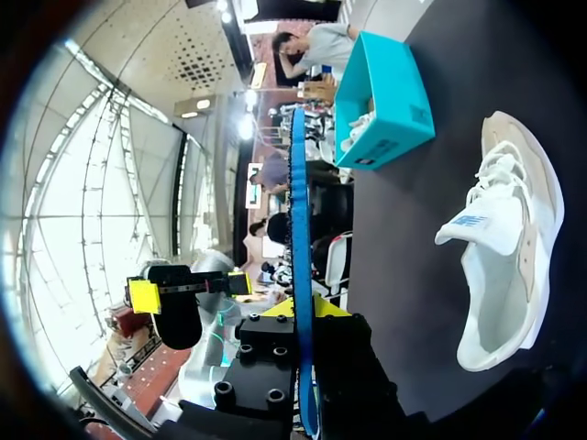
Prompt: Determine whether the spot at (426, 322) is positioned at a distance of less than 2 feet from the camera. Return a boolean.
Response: true

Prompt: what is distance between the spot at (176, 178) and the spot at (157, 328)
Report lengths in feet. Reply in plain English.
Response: I get 23.2 feet.

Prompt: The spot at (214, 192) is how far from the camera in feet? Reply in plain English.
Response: Maybe 20.9 feet.

